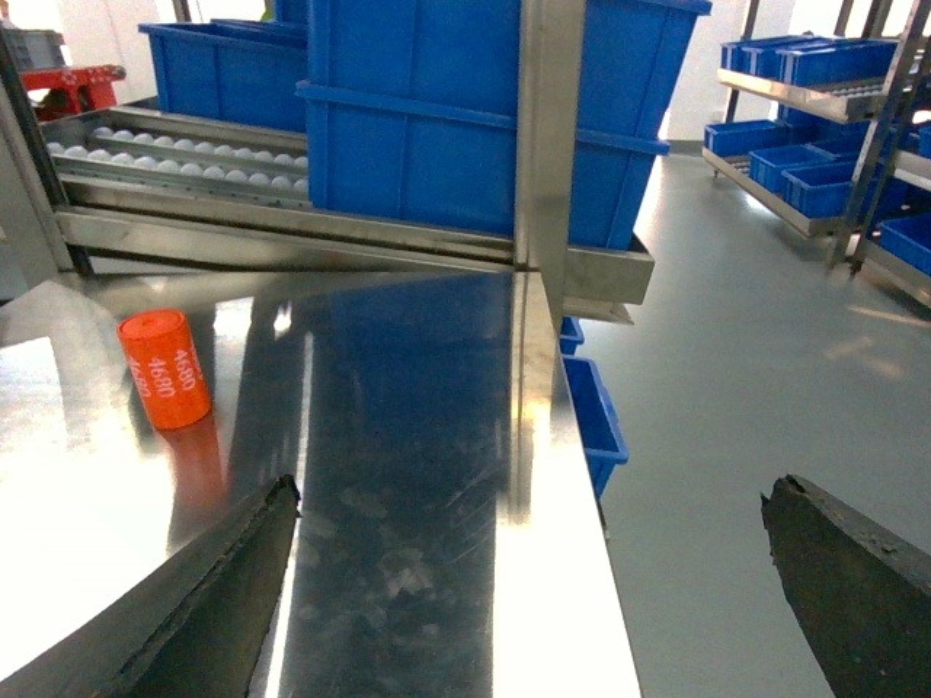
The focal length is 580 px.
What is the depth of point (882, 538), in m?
0.078
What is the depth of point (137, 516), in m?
0.377
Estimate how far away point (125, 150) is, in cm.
101.9
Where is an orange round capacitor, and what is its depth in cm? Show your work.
Pixel: (156, 341)
Opposite edges: (147, 312), (185, 425)
Span in pixels = sqrt((185 - 147)^2 + (425 - 312)^2) = 119 px
Physical span ≈ 9.2 cm
Depth = focal length * physical span / span in pixels = 580 * 9.2 / 119 = 44.8 cm
